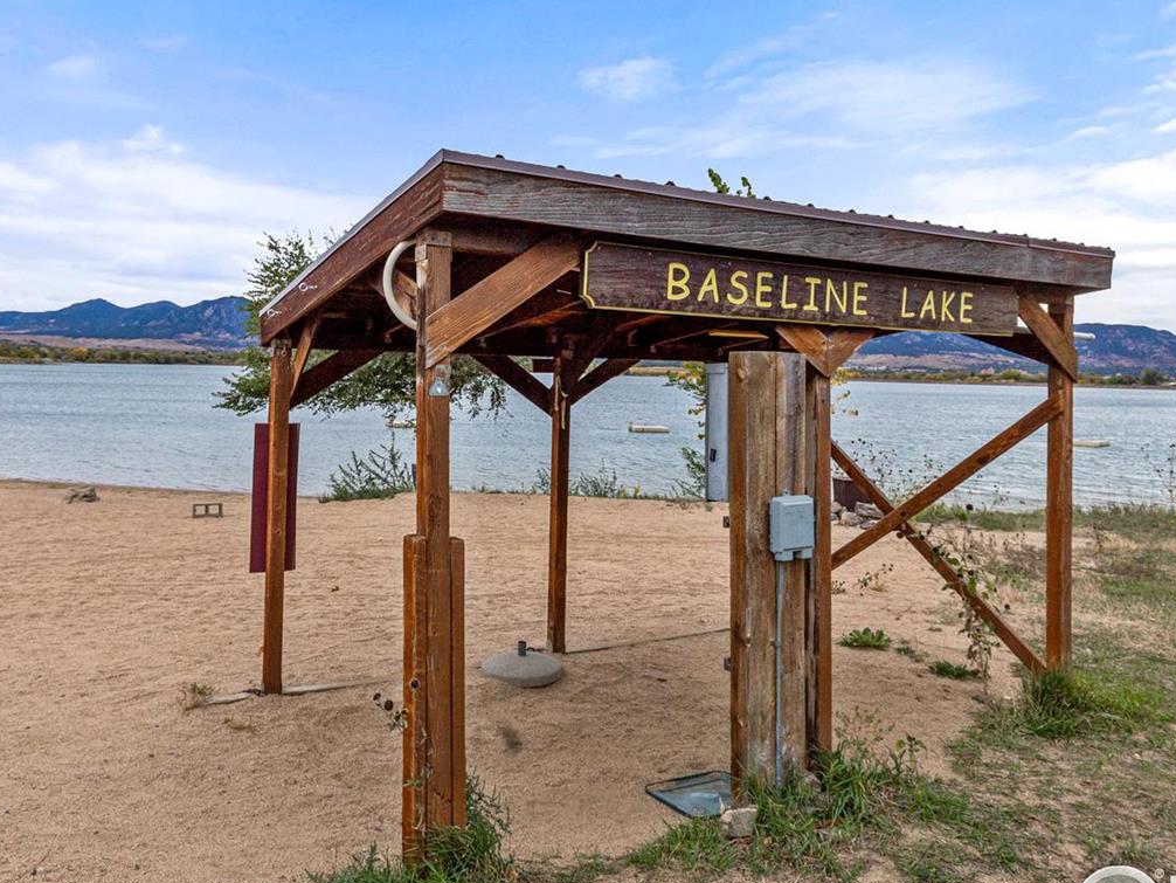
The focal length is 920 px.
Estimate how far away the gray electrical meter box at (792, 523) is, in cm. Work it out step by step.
Edge pixels: (791, 494), (791, 561)
True size ~ 33.3 cm
Apparent size = 561 - 494 = 67 px
Depth = focal length * true size / apparent size = 920 * 33.3 / 67 = 457.3 cm
